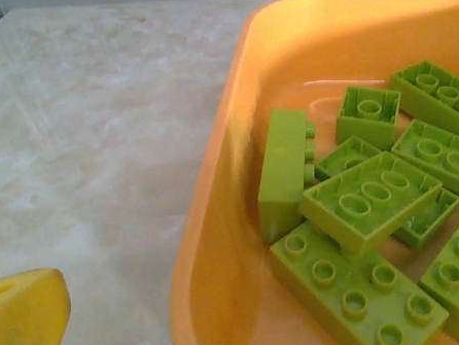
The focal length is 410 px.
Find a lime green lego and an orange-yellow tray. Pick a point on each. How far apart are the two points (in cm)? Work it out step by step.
Lime green lego: pixel (369, 307), depth ≈ 14.5 cm
Orange-yellow tray: pixel (244, 335), depth ≈ 15.3 cm
Difference across the image ≈ 4.8 cm
Depth difference = 15.3 − 14.5 = 0.8 cm
Total distance = √(difference across the image² + depth difference²) = √(4.8² + 0.8²) = 4.9 cm
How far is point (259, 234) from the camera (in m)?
0.183
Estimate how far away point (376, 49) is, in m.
0.261
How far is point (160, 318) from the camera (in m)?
0.170
